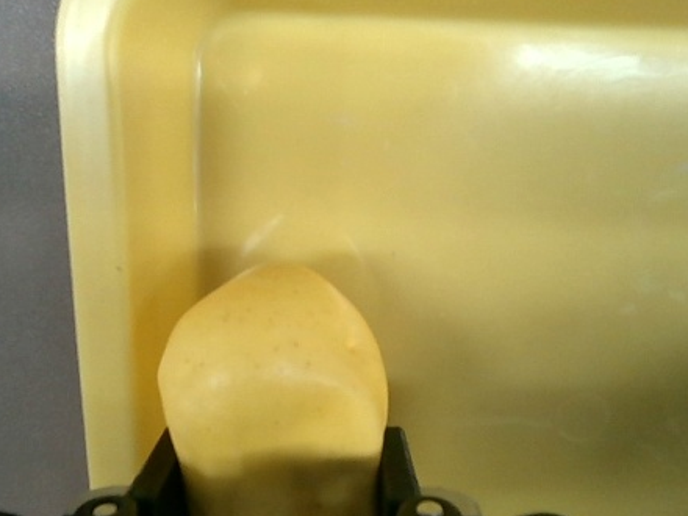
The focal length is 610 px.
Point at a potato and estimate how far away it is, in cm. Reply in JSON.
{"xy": [271, 413], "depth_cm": 12.2}
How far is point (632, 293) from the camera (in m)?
0.175
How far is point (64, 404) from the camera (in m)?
0.200
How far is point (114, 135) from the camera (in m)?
0.156
